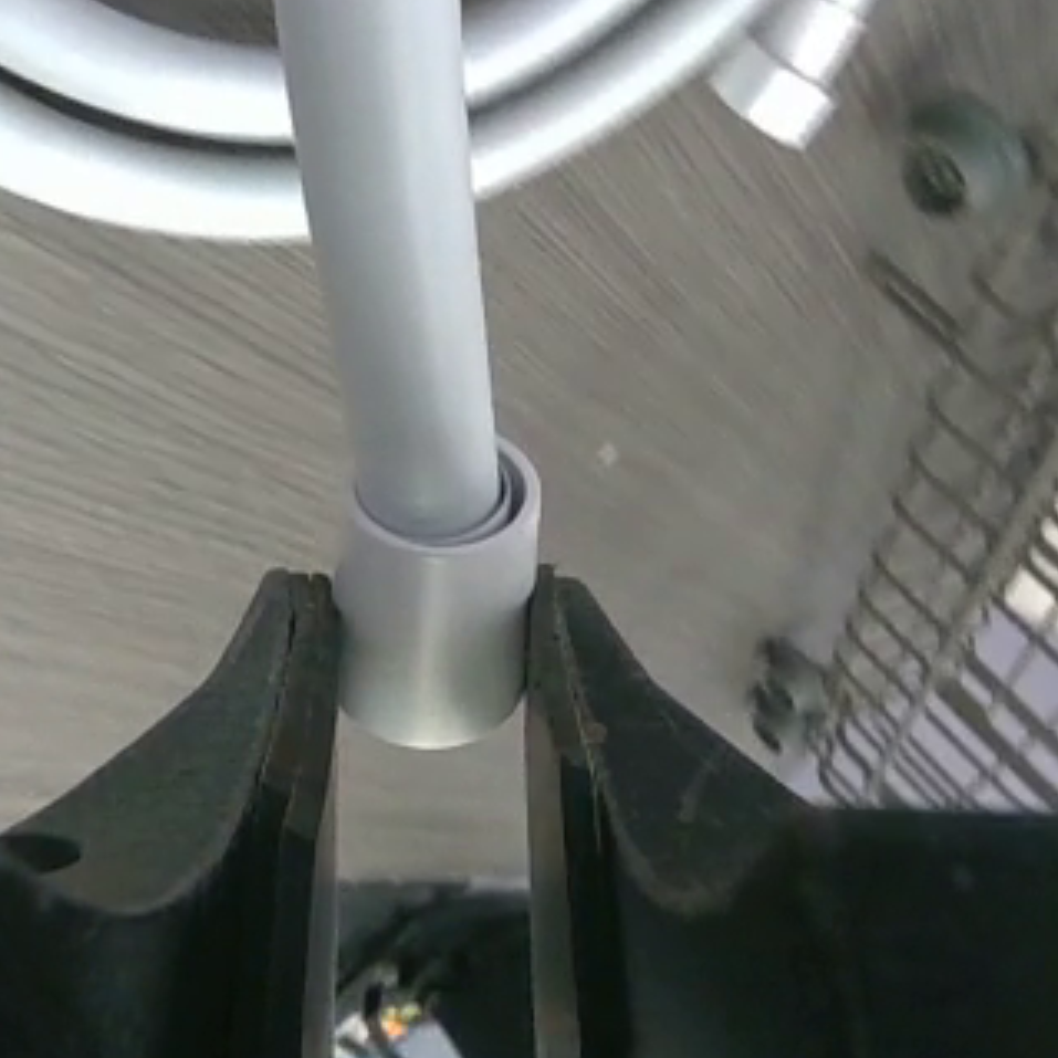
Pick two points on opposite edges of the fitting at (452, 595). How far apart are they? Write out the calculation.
Actual size ≈ 1.9 cm
Endpoints: (336, 595), (529, 595)
Size in pixels = 529 - 336 = 193 px
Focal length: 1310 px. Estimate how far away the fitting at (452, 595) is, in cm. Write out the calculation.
Distance = focal length * actual size / size in pixels = 1310 * 1.9 / 193 = 12.9 cm
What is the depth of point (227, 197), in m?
0.218
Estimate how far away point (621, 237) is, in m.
0.316
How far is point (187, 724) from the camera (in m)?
0.095
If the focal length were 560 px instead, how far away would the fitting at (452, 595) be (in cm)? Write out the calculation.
Distance = focal length * actual size / size in pixels = 560 * 1.9 / 193 = 5.5 cm
